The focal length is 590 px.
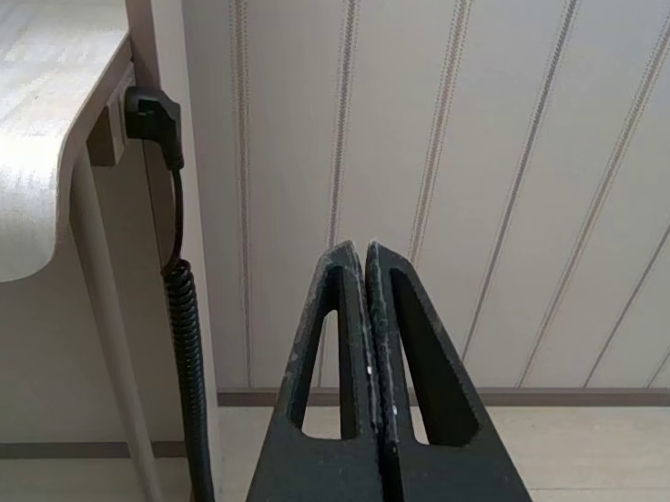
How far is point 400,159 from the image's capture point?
866mm

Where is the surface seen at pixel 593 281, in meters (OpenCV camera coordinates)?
(0.462, 0.056, 1.067)

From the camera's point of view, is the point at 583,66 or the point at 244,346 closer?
the point at 583,66

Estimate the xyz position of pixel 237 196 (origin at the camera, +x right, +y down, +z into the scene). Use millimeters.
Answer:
(-151, -81, 891)

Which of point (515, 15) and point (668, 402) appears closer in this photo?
point (515, 15)

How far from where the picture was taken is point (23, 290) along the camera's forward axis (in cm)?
82.7

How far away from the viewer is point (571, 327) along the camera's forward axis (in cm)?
116.6

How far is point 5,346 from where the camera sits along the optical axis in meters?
0.920

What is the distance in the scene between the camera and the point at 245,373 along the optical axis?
3.967 ft

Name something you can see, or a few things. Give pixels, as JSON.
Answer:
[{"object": "coiled black cable", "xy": [185, 335]}]

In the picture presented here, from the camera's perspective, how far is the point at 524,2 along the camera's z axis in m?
0.708

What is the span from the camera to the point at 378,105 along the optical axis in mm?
801

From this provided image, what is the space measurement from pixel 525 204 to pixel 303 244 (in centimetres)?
35.7

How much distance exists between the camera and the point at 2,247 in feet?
0.936

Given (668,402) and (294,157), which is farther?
(668,402)

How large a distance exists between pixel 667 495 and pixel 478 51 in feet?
3.436

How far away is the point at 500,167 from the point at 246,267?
440 mm

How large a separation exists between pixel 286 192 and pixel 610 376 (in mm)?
872
